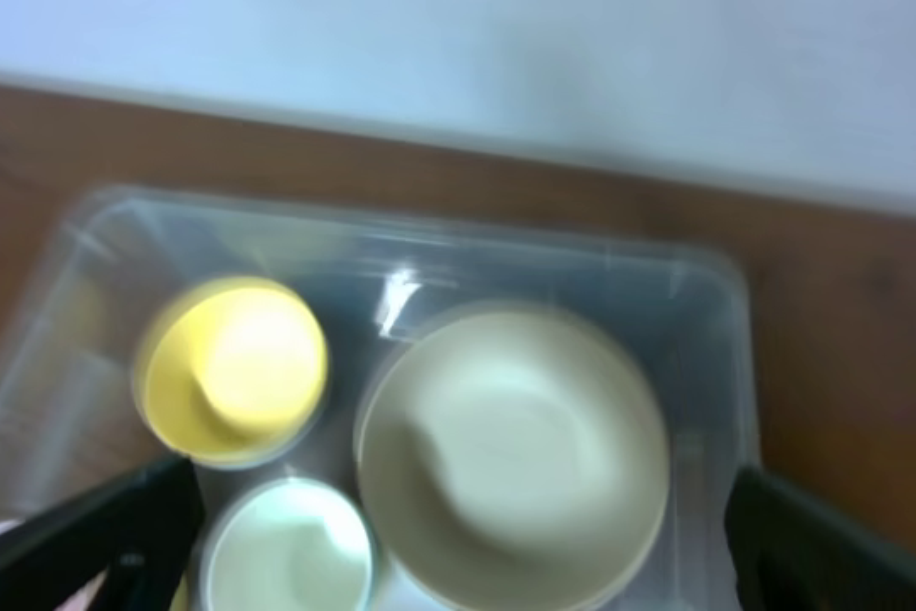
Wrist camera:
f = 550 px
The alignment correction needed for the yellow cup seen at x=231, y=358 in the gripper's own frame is 6.2 inches left and 4.8 inches down.
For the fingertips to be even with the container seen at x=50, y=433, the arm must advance 6.8 inches.
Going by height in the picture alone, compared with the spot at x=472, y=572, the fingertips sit higher.
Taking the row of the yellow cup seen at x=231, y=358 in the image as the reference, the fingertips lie below it.
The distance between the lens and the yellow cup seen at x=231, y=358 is 15.0 inches.
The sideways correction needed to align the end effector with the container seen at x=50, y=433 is 9.0 inches left.
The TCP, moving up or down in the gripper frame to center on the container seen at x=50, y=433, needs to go 4.8 inches down.
